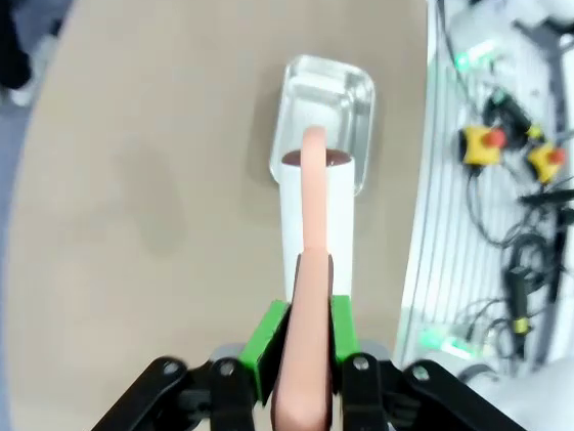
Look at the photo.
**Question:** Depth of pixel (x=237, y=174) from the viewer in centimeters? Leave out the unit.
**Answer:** 49.9

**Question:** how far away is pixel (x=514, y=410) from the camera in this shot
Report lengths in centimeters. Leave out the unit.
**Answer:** 42.9

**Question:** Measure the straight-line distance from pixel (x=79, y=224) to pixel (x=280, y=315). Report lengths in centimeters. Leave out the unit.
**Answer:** 41.4

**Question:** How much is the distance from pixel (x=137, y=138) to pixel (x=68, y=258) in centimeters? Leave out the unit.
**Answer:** 18.8

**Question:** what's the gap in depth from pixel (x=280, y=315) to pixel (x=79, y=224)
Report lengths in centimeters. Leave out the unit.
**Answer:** 30.6

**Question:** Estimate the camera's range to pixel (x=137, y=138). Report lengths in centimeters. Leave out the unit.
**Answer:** 47.0

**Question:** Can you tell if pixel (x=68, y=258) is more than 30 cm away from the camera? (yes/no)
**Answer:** yes

